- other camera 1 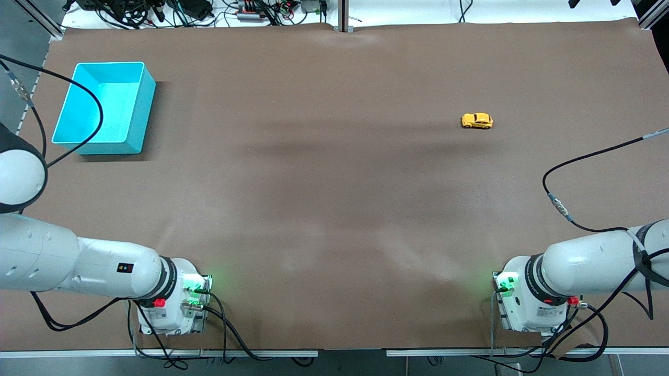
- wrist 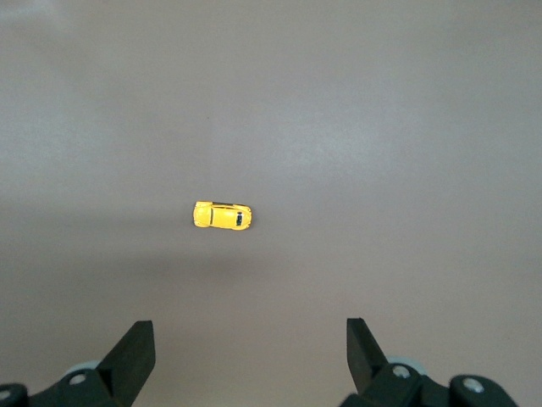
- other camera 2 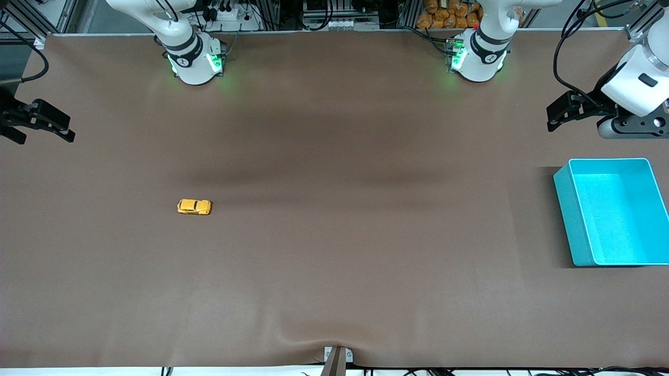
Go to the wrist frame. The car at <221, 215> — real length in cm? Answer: about 10.5cm
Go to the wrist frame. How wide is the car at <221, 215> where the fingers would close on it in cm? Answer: about 4.4cm
